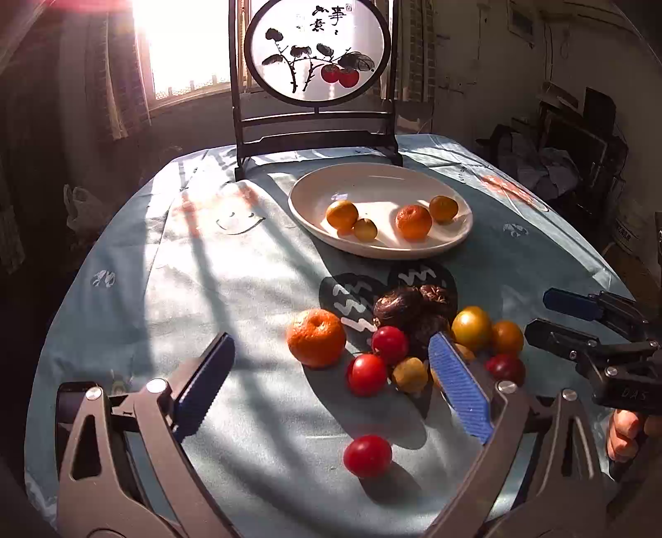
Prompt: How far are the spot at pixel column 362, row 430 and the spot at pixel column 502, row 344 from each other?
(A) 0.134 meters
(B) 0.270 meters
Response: (A)

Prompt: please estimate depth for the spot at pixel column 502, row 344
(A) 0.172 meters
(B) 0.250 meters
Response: (A)

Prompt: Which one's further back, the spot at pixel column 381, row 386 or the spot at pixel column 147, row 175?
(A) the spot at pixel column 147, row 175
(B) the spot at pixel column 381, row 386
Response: (A)

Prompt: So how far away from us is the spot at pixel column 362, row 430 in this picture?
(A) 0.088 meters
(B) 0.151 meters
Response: (B)

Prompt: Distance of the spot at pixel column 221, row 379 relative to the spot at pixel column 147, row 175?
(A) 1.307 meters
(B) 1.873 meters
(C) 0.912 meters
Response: (A)

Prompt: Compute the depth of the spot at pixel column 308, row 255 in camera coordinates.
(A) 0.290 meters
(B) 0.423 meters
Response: (A)

